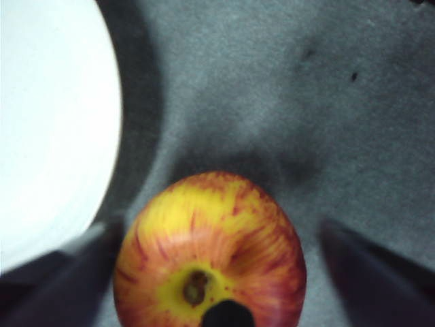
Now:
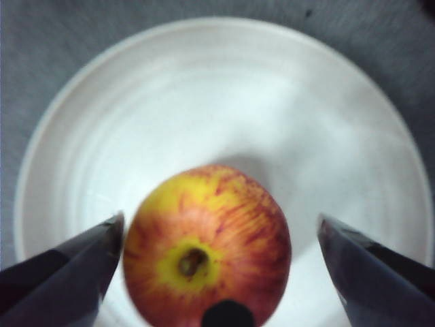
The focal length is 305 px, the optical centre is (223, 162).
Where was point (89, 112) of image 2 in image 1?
out of view
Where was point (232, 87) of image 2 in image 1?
out of view
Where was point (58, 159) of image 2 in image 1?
out of view
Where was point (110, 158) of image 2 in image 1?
out of view
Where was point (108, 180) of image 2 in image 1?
out of view
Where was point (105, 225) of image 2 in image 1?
on the gripper
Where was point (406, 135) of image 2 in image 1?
out of view
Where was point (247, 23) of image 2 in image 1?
out of view
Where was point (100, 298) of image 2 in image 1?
on the gripper
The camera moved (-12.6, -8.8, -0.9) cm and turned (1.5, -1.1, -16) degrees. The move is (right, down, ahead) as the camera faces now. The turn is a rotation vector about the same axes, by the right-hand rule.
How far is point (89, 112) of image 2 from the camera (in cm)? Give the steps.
Match in image 1: out of view, so can't triangulate
Depth ≈ 16.8 cm
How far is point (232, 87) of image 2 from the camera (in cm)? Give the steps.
Match in image 1: out of view, so can't triangulate
Depth ≈ 17.2 cm
